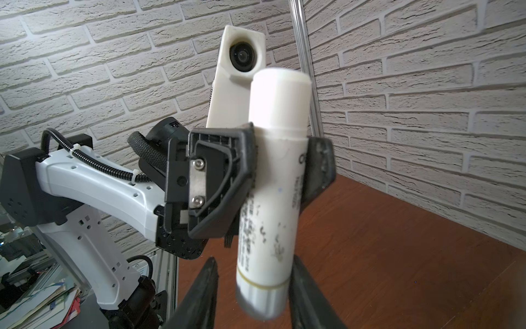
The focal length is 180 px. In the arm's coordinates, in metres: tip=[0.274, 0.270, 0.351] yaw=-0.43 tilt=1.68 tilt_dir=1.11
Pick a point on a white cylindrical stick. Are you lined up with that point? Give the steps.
White cylindrical stick: pixel (273, 185)
Where the gripper would land if lowered straight down: (249, 266)
Gap right in the image ≈ 0.024 m
Gap up in the image ≈ -0.013 m (as if seen from straight overhead; perspective puts the point's pixel above the landing spot)
Image right, in the arm's axes = (cos(yaw), sin(yaw)) = (cos(-0.43), sin(-0.43)) = (0.909, -0.417)
Image up, in the arm's axes = (-sin(yaw), cos(yaw)) = (0.417, 0.909)
Move = gap right * image right + gap up * image up = 0.024 * (0.909, -0.417) + (-0.013) * (0.417, 0.909) = (0.016, -0.022) m
Target = tip + move = (0.274, 0.270) + (0.016, -0.022) = (0.290, 0.248) m
Length of the move = sqrt(0.016^2 + (-0.022)^2) = 0.027 m
Lined up (within 0.02 m)? 0.027 >= 0.02, so no
